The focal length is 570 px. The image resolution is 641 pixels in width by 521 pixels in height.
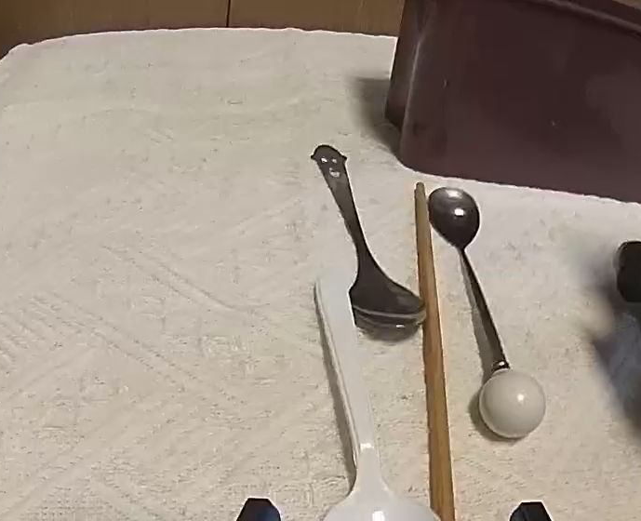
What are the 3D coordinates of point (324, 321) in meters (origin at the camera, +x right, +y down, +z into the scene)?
(0.001, 0.021, 0.201)

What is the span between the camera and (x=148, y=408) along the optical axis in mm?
167

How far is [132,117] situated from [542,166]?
0.738 feet

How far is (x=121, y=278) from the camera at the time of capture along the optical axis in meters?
0.209

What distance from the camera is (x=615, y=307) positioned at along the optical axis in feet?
0.746

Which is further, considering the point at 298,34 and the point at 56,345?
the point at 298,34

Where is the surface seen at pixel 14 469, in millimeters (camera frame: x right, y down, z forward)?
(-93, 57, 145)

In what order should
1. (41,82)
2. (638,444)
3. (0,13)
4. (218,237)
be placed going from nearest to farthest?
(638,444) → (218,237) → (41,82) → (0,13)

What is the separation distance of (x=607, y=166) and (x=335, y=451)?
0.227 metres

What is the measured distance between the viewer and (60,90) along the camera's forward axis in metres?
0.329

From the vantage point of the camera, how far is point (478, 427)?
0.173 metres

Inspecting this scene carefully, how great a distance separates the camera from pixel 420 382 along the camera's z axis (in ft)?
0.607

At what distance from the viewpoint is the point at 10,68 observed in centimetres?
35.1

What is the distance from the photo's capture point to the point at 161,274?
0.696 feet

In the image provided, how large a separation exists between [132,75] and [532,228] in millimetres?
264

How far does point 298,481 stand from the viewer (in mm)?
153

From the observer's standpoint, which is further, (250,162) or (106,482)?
(250,162)

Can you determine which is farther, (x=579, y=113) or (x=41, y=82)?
(x=41, y=82)

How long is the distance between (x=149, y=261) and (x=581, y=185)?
228mm

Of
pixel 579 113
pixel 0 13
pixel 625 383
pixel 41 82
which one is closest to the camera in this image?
pixel 625 383

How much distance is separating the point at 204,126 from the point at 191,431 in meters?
0.189

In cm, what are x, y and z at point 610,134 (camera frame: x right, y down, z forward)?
(15.0, -7.2, 27.1)

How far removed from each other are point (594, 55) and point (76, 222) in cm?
24.7
